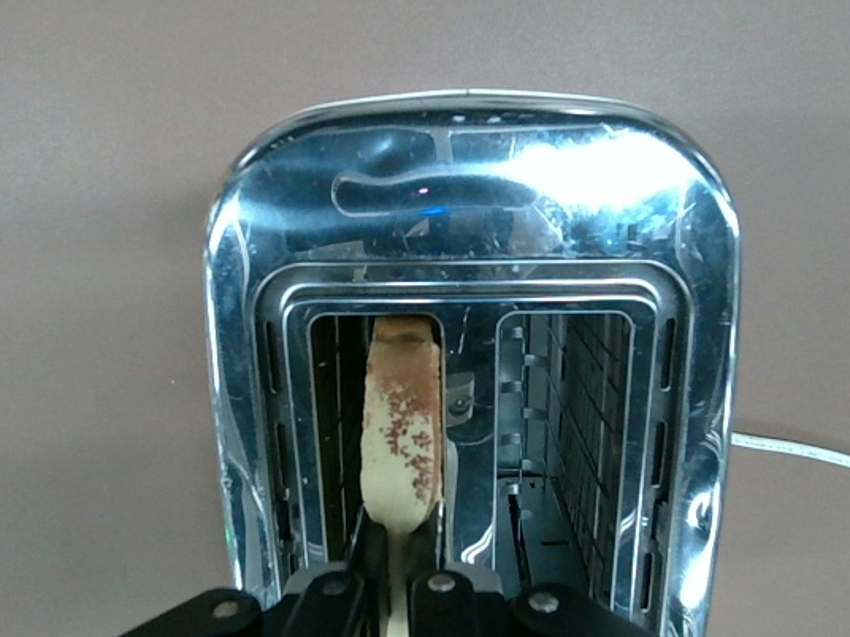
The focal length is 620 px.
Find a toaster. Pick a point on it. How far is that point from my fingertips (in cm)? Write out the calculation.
Where the fingertips would meet: pixel (402, 536), depth ≈ 16.4 cm
Toaster: pixel (557, 230), depth ≈ 16.0 cm
Ahead = object depth - fingertip depth = 16.0 - 16.4 = -0.4 cm
Right of the fingertips ≈ 4.0 cm
Down from the fingertips ≈ -8.1 cm
Distance = sqrt(ahead^2 + right^2 + down^2) = sqrt((-0.4)^2 + 4.0^2 + (-8.1)^2) = 9.0 cm
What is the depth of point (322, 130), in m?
0.159
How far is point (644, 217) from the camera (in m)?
0.159
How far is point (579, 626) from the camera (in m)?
0.102
